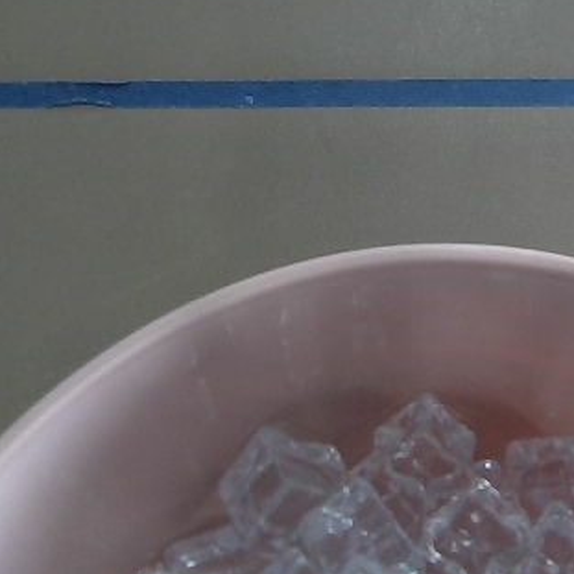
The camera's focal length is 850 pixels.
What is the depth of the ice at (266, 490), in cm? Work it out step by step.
Real size ≈ 2.5 cm
Edge pixels: (234, 524), (312, 443)
Size in pixels = √((312 − 234)² + (524 − 443)²) = 112 px
Distance from the camera = focal length × real size / size in pixels = 850 × 2.5 / 112 = 19.0 cm
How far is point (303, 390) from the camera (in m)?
0.19
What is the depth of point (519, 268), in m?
0.16
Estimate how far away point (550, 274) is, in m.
0.16
